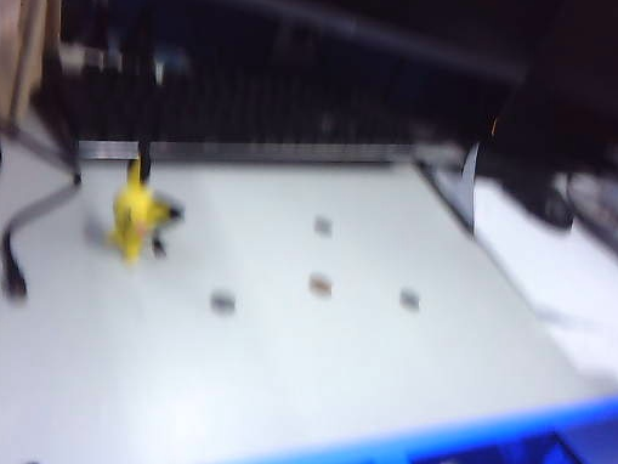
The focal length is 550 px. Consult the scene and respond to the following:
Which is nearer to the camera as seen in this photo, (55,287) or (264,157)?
(55,287)

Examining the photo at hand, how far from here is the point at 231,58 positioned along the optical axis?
720mm

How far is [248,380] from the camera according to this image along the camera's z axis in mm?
342

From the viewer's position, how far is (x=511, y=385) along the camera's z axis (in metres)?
0.434

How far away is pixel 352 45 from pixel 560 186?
1.239 feet

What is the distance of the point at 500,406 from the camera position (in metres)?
0.410

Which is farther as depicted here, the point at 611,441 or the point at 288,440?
the point at 611,441

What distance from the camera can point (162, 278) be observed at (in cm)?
39.1

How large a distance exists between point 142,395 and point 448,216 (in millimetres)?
456

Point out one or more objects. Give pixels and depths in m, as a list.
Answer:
- doll (141, 218): 0.375 m
- brownish coin (321, 282): 0.458 m

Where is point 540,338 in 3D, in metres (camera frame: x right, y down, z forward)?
(0.211, 0.097, 0.508)

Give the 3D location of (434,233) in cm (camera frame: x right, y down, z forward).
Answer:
(13.8, 0.2, 61.2)

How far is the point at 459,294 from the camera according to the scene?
20.56 inches

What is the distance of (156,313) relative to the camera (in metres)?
0.361

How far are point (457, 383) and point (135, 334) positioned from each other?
0.237 metres

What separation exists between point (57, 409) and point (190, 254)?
16.8 cm

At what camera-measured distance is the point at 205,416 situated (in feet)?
1.017
